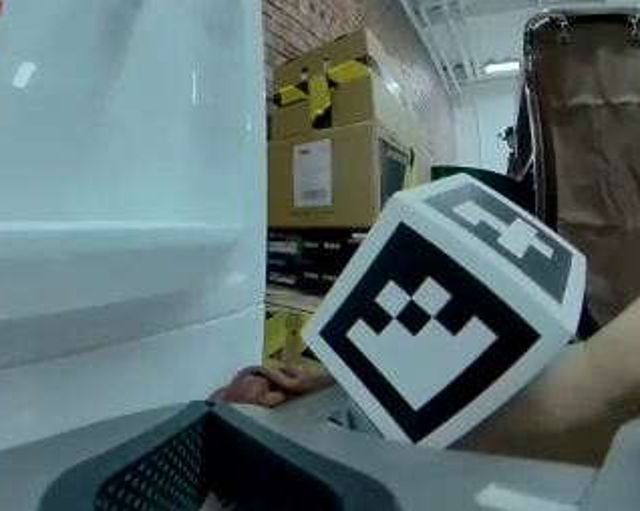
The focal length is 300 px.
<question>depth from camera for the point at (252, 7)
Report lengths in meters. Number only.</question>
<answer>0.203</answer>
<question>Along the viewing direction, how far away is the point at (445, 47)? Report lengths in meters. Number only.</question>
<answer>3.438</answer>
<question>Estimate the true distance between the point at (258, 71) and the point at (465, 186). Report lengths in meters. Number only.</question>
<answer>0.175</answer>
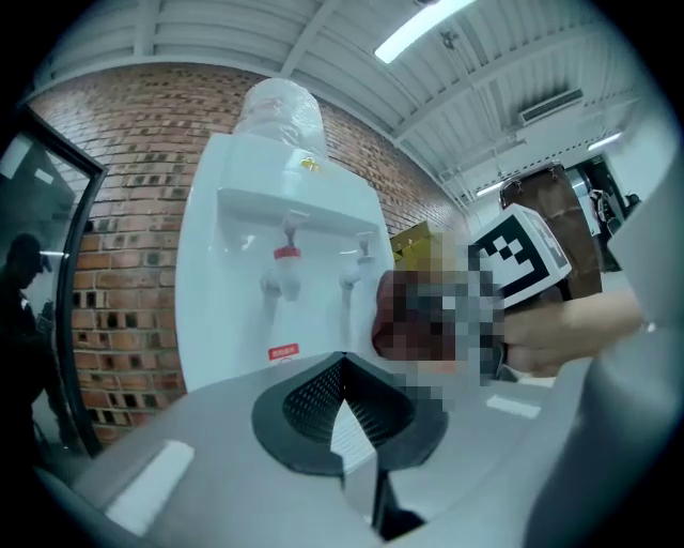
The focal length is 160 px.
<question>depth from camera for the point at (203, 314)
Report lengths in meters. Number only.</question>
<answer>0.105</answer>
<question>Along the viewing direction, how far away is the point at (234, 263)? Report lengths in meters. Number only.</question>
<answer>0.147</answer>
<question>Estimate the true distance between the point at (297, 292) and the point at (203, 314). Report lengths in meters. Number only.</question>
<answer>0.081</answer>
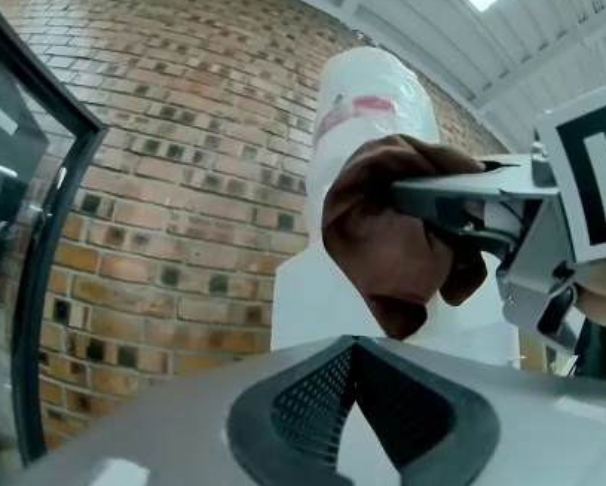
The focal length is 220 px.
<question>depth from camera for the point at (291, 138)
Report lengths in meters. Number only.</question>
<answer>0.676</answer>
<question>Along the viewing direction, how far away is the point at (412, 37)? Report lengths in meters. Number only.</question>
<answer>1.335</answer>
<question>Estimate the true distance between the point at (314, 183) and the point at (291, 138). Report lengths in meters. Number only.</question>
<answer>0.377</answer>
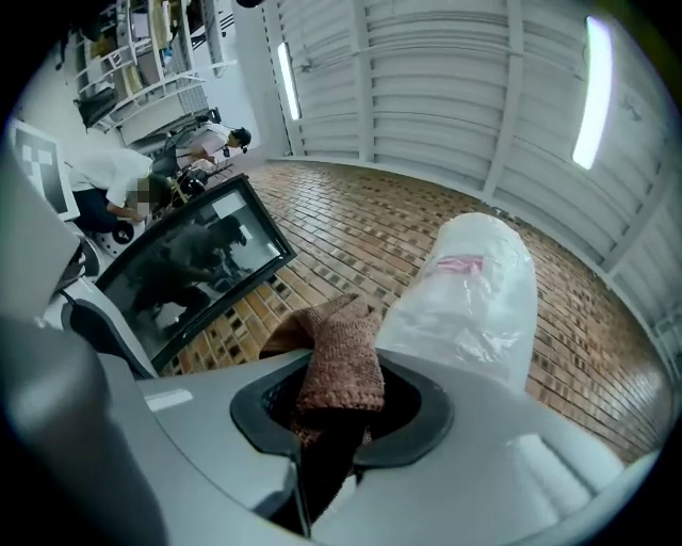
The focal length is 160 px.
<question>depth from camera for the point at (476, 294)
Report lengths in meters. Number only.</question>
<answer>0.164</answer>
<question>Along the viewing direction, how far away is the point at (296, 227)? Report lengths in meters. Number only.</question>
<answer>0.958</answer>
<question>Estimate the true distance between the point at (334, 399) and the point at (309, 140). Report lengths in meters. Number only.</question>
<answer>3.385</answer>
